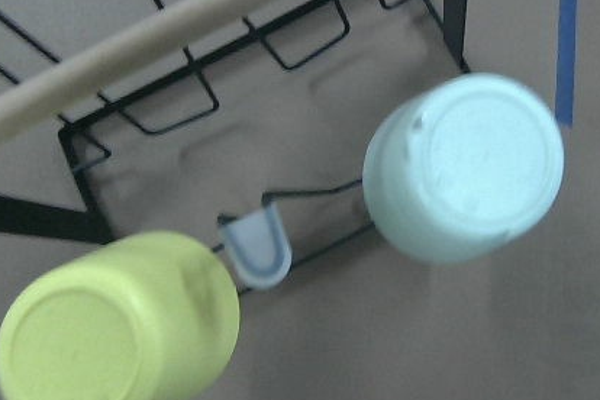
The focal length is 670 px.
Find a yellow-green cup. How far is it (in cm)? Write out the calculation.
Pixel: (119, 335)
Opposite edges: (0, 389), (233, 284)
Size in pixels = sqrt((233 - 0)^2 + (389 - 284)^2) = 256 px
True size ≈ 9.2 cm
Distance = focal length * true size / size in pixels = 670 * 9.2 / 256 = 24.1 cm
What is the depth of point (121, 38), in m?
0.228
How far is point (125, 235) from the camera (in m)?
0.396
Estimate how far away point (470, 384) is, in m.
0.367
